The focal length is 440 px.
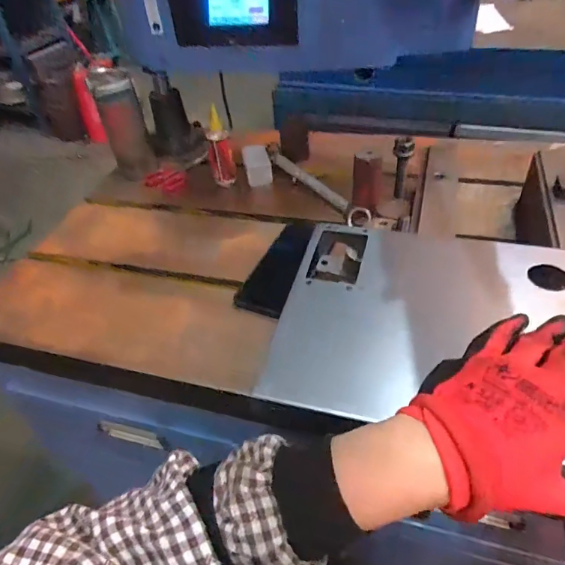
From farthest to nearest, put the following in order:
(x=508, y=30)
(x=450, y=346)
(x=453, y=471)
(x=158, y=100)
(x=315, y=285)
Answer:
(x=508, y=30), (x=158, y=100), (x=315, y=285), (x=450, y=346), (x=453, y=471)

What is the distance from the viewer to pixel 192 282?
0.599m

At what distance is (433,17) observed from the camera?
63.5 cm

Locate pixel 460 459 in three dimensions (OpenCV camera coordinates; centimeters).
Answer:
(9.1, 9.1, 22.7)

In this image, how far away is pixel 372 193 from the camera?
0.633 meters

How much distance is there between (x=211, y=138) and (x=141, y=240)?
27.2cm

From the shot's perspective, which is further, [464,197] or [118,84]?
[118,84]

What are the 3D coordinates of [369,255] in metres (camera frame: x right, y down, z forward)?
(0.080, -0.024, 0.408)

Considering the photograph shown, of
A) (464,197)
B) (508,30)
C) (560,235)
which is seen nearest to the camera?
(560,235)

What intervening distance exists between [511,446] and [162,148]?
2.760ft

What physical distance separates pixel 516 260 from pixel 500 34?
0.983 m

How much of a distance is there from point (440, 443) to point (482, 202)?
20.53 inches

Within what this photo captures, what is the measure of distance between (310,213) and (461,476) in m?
0.529

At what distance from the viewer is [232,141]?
1.069m

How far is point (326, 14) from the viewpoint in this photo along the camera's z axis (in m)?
0.650

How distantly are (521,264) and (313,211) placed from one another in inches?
15.05

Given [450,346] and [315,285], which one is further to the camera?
[315,285]

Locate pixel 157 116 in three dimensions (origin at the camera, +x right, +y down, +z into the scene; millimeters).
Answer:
(-246, -327, 875)

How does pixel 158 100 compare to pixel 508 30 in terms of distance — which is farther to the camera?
pixel 508 30

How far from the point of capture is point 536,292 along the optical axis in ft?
1.162

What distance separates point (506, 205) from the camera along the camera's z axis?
65.6 centimetres

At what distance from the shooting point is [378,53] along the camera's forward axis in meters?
0.683

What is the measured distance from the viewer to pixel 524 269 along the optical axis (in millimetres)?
372
